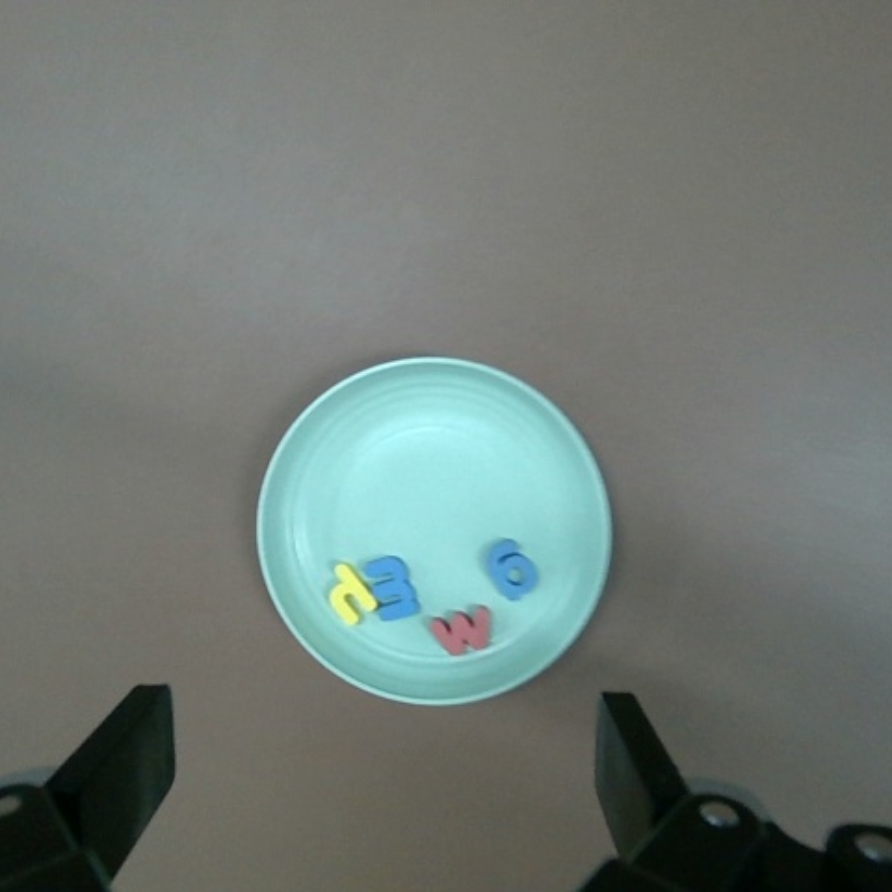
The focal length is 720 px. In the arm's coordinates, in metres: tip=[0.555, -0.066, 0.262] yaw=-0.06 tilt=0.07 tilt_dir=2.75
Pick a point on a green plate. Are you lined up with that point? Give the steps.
Green plate: pixel (432, 459)
Going straight down, the gripper lands at: (444, 528)
Offset right in the picture ≈ -0.007 m
Offset up in the picture ≈ 0.041 m
Picture right, in the arm's axes = (cos(yaw), sin(yaw)) = (cos(-0.06), sin(-0.06)) = (0.998, -0.060)
Picture up, in the arm's axes = (-sin(yaw), cos(yaw)) = (0.060, 0.998)
Move = offset right × picture right + offset up × picture up = -0.007 × (0.998, -0.060) + 0.041 × (0.060, 0.998) = (-0.005, 0.041) m
Goal = tip + move = (0.555, -0.066) + (-0.005, 0.041) = (0.550, -0.025) m
Distance to move = √((-0.005)² + 0.041²) = 0.041 m
Lined up (within 0.02 m)? 0.041 ≥ 0.02, so no
